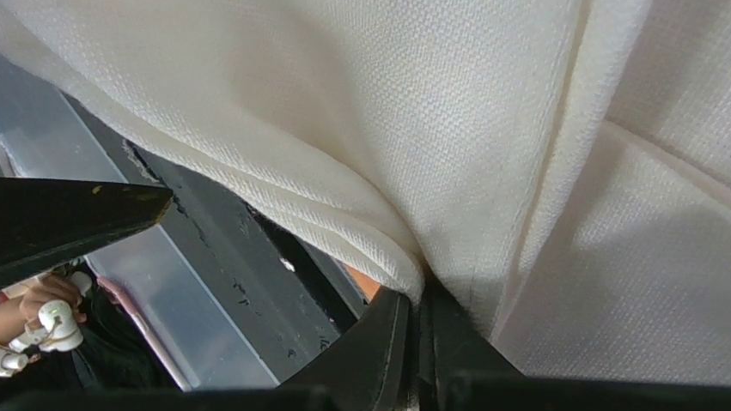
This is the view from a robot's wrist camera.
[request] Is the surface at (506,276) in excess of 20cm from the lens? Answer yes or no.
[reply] no
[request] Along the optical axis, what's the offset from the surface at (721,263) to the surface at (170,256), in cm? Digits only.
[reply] 26.9
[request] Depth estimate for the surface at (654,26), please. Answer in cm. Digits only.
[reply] 7.4
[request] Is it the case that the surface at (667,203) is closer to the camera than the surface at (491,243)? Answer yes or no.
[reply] yes
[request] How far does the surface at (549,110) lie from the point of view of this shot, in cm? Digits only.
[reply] 9.0
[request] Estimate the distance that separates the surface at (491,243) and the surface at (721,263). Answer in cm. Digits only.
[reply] 4.0
